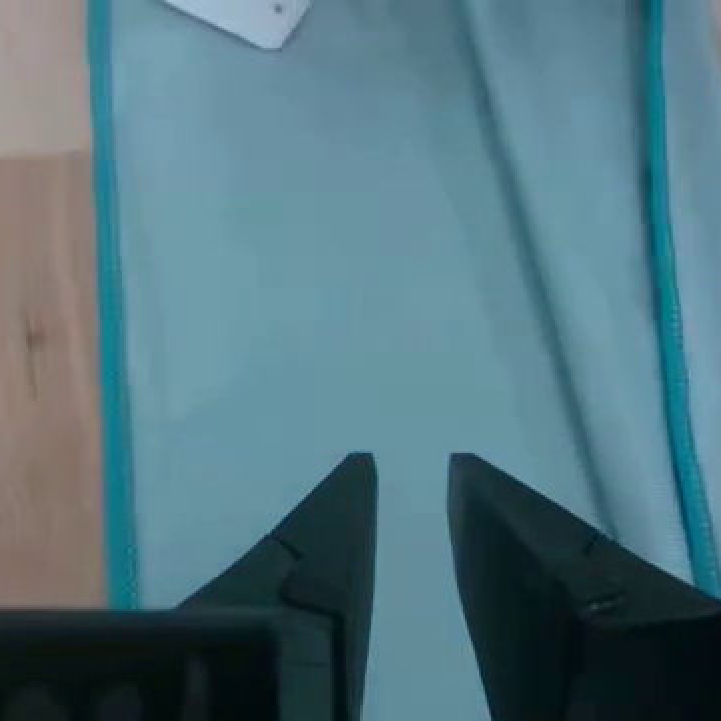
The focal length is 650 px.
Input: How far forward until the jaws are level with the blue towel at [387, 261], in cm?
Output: 9.4
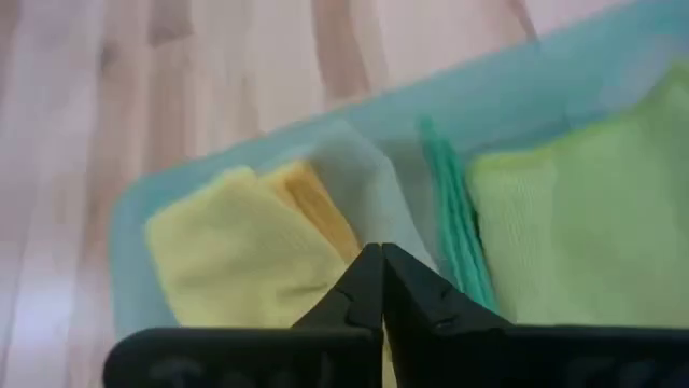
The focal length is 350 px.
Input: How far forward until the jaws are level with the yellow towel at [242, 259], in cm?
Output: 4.6
